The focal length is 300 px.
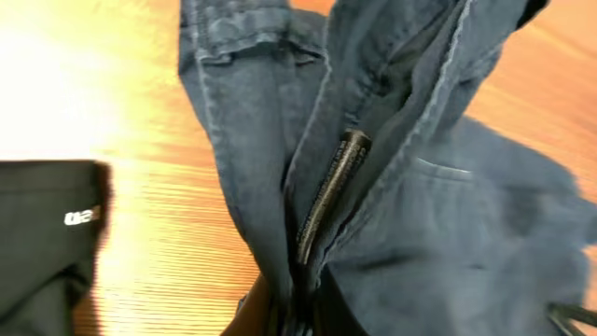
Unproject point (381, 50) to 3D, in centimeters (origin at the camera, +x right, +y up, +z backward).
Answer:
(6.3, 8.9, -22.8)

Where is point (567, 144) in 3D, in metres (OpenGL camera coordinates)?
(0.327, 0.030, -0.364)

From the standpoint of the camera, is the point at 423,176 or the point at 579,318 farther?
the point at 579,318

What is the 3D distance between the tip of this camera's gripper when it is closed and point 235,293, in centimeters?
14.5

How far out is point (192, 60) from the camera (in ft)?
0.701

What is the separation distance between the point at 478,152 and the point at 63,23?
0.360m

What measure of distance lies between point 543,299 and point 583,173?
0.170 meters

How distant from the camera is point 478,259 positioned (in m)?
0.298

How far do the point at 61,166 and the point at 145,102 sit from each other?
0.064 m

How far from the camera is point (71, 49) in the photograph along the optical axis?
0.631ft

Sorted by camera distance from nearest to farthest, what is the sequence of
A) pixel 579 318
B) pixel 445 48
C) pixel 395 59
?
1. pixel 445 48
2. pixel 395 59
3. pixel 579 318

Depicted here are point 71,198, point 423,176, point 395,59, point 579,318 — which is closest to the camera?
point 71,198

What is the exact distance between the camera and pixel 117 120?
0.654 ft

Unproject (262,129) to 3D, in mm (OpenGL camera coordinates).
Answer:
(-25, 27, -208)

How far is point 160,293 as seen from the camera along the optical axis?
203 mm

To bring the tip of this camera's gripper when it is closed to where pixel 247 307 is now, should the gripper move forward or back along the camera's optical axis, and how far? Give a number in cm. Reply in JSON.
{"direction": "back", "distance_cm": 3.1}

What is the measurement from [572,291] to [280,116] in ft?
1.255

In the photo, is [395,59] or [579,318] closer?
[395,59]

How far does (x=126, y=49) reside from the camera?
0.203m

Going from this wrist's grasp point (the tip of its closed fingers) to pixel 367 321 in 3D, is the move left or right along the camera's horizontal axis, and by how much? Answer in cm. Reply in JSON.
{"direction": "right", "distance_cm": 5.9}

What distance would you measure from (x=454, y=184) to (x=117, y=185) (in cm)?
28.6

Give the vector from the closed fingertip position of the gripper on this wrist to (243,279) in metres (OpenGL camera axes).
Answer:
(-0.040, -0.048, -0.127)

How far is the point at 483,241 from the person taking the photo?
0.300 meters

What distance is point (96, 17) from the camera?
19.8cm

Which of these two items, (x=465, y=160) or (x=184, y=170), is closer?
(x=184, y=170)

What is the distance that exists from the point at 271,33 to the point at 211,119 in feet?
0.262

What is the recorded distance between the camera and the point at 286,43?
0.751ft
